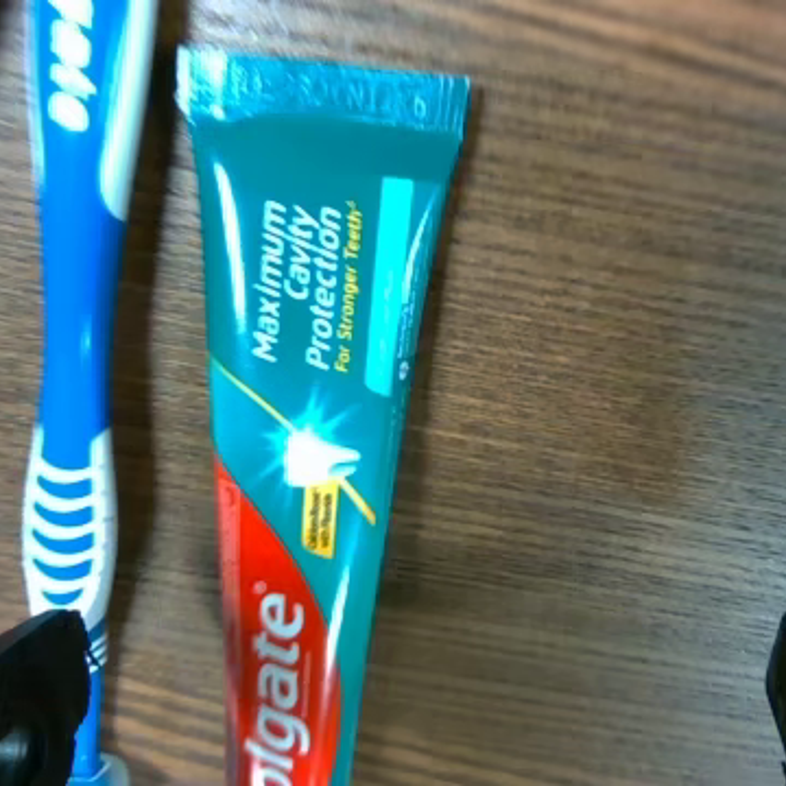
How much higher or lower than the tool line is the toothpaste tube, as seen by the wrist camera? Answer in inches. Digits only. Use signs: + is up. 2.4
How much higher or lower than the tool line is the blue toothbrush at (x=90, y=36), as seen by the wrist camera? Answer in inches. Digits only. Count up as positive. 2.9
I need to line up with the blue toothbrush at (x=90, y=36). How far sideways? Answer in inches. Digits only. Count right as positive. -1.5
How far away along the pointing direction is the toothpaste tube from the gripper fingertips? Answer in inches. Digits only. 0.8
